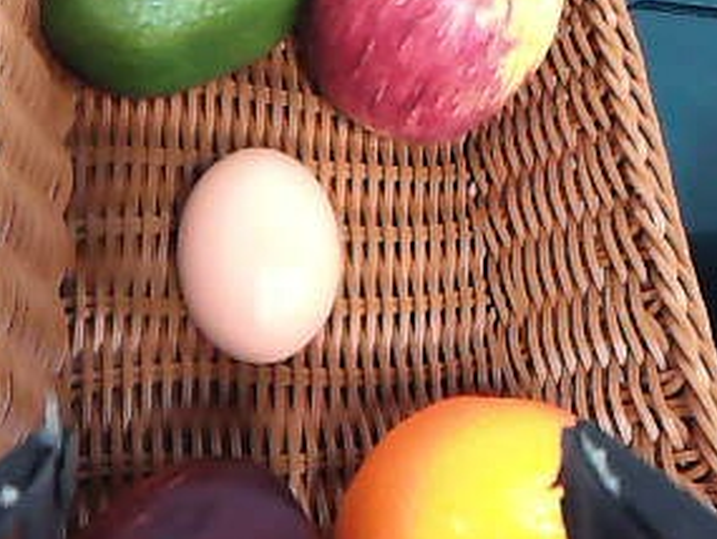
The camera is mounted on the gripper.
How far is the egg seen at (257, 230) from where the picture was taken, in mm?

The camera is 294 mm from the egg seen at (257, 230).

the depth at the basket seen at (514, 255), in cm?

Maybe 34.9 cm.

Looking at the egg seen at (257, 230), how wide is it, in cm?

Around 4.3 cm across.

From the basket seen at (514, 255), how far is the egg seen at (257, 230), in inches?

Around 3.7 in.

